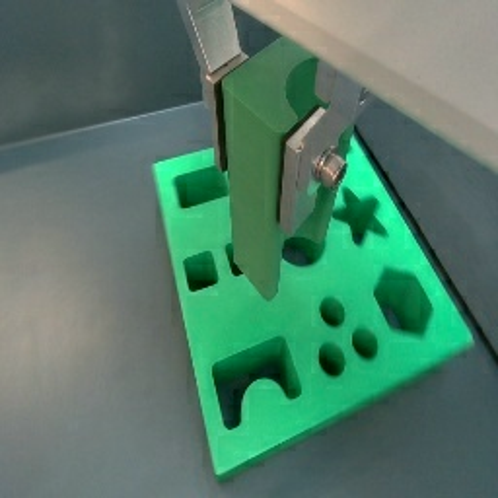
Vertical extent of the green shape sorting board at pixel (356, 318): 5.0 centimeters.
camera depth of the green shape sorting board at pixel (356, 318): 25.9 centimeters.
